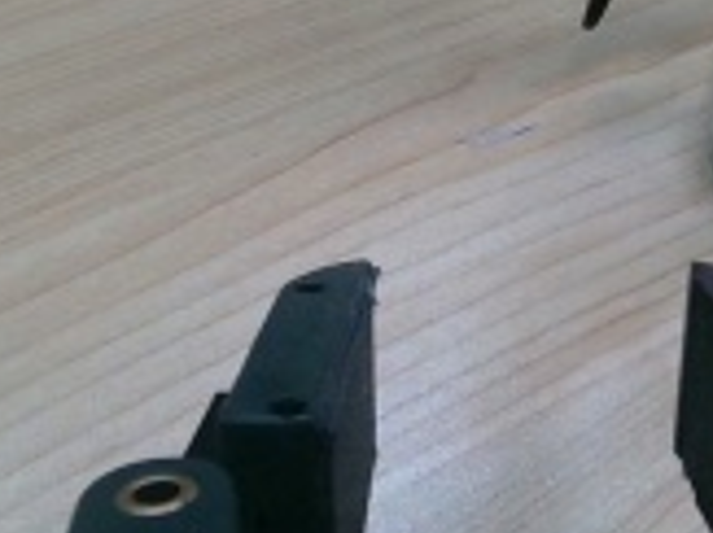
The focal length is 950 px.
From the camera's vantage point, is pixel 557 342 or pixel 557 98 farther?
pixel 557 98

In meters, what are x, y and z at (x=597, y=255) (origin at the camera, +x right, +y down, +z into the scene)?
(0.047, -0.002, 0.182)

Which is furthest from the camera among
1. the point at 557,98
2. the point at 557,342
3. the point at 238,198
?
the point at 557,98

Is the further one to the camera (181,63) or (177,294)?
(181,63)

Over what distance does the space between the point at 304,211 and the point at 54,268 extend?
0.153 feet

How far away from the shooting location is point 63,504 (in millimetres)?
143

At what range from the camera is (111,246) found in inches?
7.03

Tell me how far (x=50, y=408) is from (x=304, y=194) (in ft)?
0.21

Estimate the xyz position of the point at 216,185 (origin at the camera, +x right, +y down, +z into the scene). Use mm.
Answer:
(-27, -16, 192)

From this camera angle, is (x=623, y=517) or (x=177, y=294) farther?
(x=177, y=294)

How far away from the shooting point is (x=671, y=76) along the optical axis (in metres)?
0.23

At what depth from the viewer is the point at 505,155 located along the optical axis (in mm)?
202

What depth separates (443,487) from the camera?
14.6cm

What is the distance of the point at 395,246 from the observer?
0.596ft

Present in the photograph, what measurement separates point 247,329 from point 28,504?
0.04m

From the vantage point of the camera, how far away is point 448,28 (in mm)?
234

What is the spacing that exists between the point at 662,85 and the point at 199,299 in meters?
0.12

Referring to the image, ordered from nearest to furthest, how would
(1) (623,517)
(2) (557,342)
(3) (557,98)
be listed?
(1) (623,517) < (2) (557,342) < (3) (557,98)

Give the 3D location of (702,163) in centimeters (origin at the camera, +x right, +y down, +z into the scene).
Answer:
(7.6, -2.3, 20.3)

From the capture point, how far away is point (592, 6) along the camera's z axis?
197mm

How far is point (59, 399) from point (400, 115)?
96 millimetres

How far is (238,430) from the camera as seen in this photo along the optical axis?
2.89 inches
